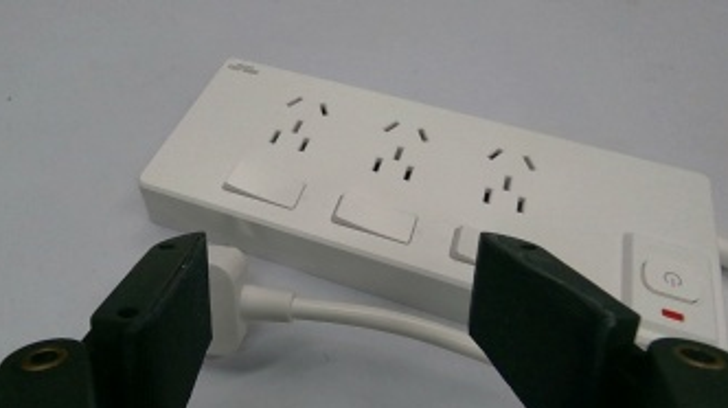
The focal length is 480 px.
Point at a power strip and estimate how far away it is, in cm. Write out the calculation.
Location: (332, 176)
Opposite edges: (165, 142), (720, 284)
Size in the image = √((720 − 165)² + (284 − 142)²) = 573 px
Actual size ≈ 21.3 cm
Depth = focal length × actual size / size in the image = 480 × 21.3 / 573 = 17.8 cm
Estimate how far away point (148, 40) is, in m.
0.28
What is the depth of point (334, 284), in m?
0.19
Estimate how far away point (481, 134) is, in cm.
20.2
